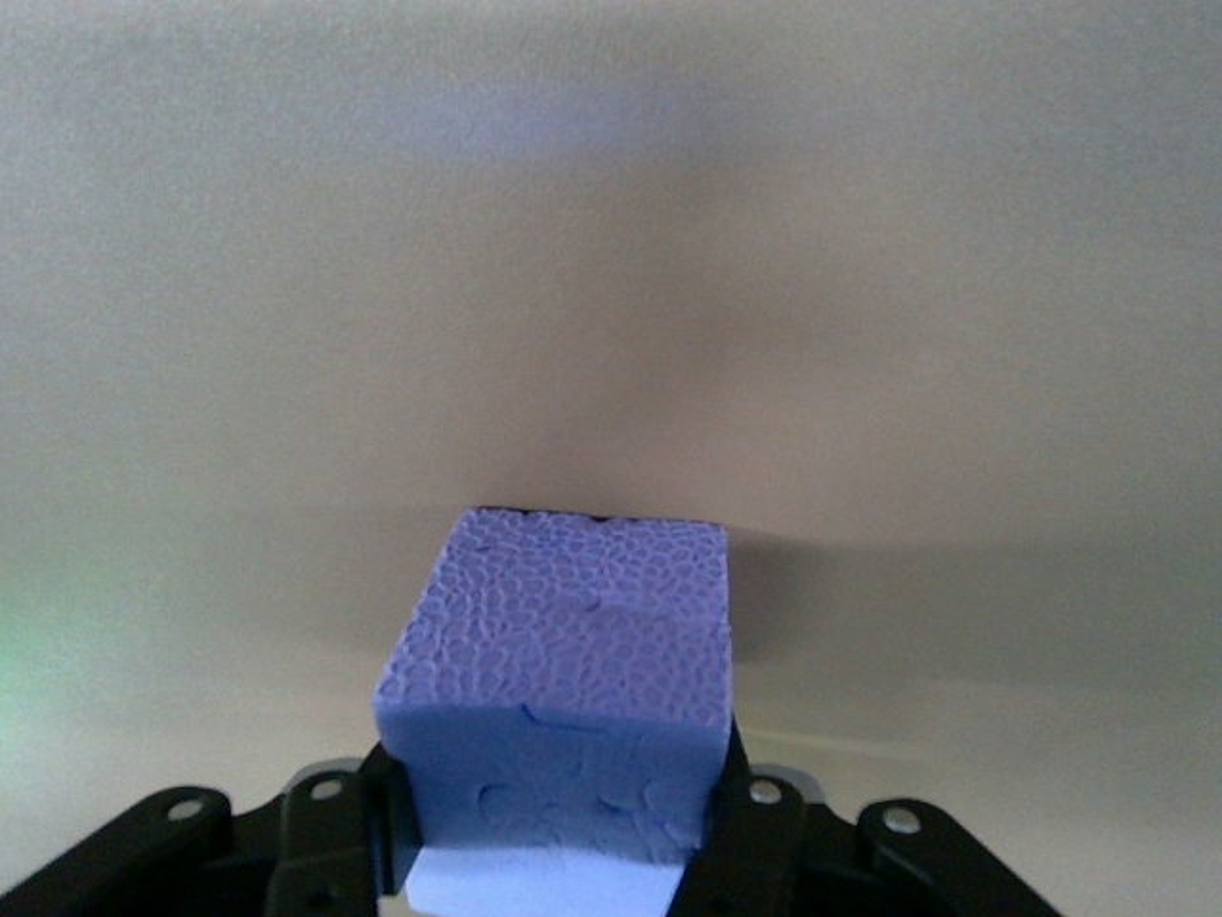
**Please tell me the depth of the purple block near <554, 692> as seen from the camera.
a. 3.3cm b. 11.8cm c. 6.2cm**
b. 11.8cm

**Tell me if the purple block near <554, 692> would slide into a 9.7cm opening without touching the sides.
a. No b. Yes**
b. Yes

